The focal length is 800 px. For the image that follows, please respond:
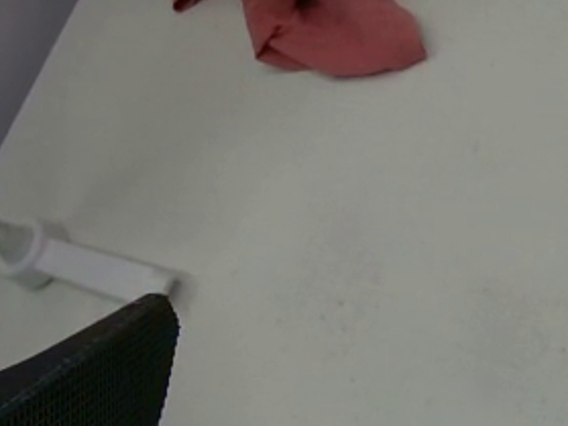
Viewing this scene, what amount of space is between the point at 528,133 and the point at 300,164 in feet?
0.591

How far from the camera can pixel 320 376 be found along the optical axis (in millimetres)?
518

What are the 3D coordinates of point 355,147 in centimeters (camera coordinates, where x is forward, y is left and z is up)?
(57.5, -5.2, 4.7)

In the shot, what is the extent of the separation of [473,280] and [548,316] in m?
0.055

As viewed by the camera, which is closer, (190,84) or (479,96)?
(479,96)

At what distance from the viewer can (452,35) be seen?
1.839 ft

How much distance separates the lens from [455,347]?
466 millimetres

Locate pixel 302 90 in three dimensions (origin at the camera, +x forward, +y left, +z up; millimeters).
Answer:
(632, -15, 96)

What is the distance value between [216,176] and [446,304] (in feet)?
0.803

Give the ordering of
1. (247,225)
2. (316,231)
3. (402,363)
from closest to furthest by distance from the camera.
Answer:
(402,363), (316,231), (247,225)

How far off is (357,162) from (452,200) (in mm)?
88

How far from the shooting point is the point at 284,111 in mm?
636

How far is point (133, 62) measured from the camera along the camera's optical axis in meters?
0.791

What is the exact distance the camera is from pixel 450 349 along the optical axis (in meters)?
0.467

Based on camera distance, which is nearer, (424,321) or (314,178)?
(424,321)

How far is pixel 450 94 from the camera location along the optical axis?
21.32 inches

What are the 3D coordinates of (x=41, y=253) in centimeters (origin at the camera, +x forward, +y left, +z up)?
(71.0, 19.9, -3.3)

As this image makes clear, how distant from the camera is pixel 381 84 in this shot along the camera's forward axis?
584mm

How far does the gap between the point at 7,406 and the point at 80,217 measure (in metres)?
0.660

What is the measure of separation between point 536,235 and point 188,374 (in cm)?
27.0

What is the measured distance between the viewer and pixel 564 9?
1.670 ft

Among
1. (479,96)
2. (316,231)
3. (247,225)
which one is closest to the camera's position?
(479,96)

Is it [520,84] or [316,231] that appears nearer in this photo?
[520,84]
